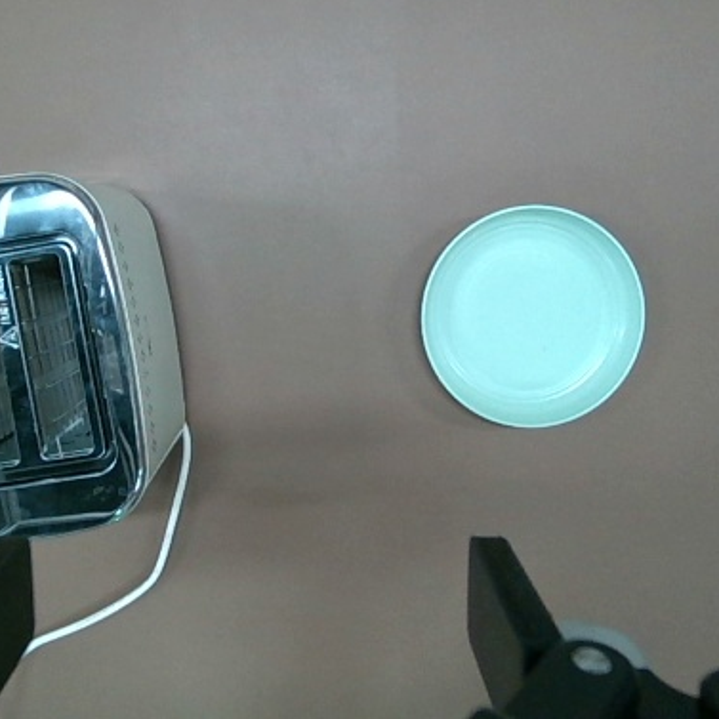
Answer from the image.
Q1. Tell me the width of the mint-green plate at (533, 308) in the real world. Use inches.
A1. about 7.8in

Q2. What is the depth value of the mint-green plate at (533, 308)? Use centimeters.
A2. about 67.1cm

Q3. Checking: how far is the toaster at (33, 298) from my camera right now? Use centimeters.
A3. about 53.0cm

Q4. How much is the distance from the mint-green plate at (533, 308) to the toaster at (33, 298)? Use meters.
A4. about 0.427m

